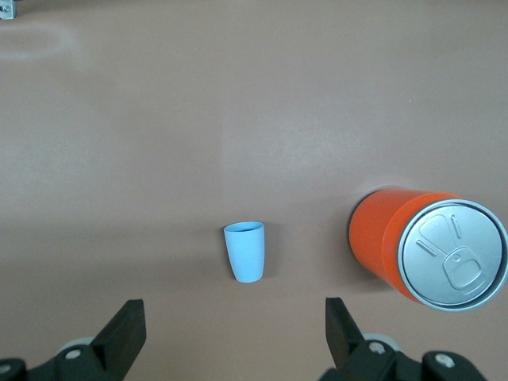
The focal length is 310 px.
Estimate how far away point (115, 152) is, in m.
0.631
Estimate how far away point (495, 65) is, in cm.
62.0
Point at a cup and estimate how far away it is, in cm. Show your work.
Location: (244, 236)
Opposite edges: (244, 221), (244, 282)
Apparent span = 282 - 221 = 61 px
Physical span ≈ 11.9 cm
Distance = focal length * physical span / apparent span = 310 * 11.9 / 61 = 60.5 cm
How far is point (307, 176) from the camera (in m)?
0.634
